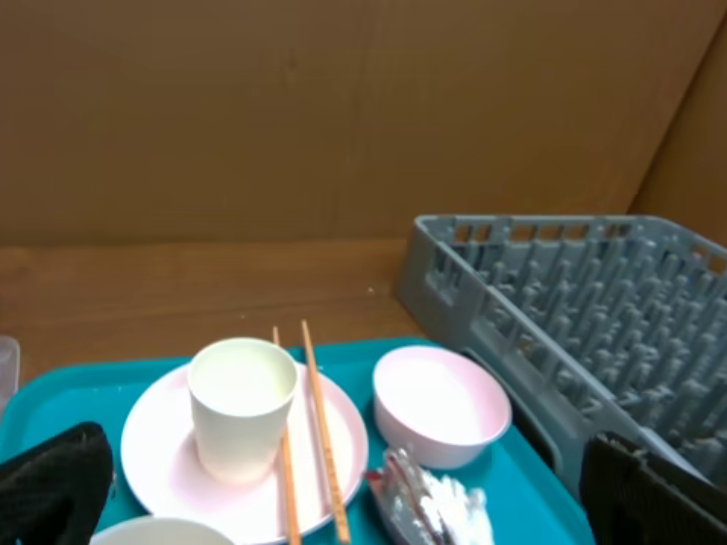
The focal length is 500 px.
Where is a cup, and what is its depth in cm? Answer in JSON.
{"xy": [243, 371], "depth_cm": 36.9}
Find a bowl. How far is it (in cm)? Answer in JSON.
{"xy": [442, 407], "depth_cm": 46.9}
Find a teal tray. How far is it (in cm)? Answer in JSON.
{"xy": [91, 392], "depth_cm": 41.4}
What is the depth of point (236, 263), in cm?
64.4
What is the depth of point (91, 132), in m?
0.556
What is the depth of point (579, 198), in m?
0.916
